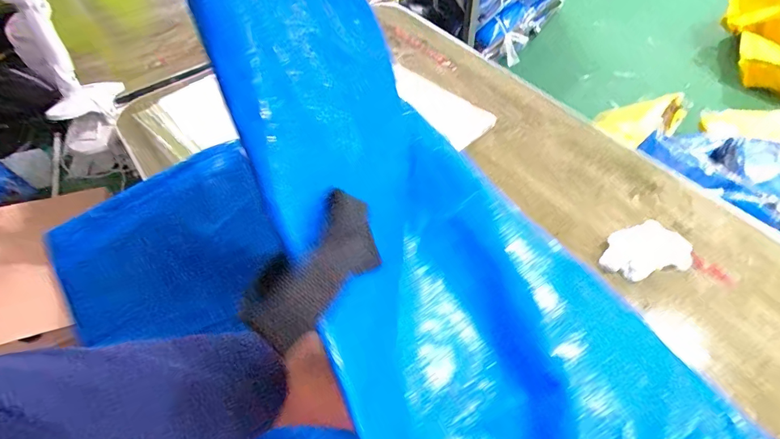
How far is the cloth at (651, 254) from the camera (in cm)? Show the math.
Opposite edges: (598, 263), (689, 242)
Actual span: about 11.3 cm
Apparent span = sqrt((689 - 598)^2 + (263 - 242)^2) = 93 px
Focal length: about 420 px
Depth = focal length * actual span / apparent span = 420 * 11.3 / 93 = 51.0 cm
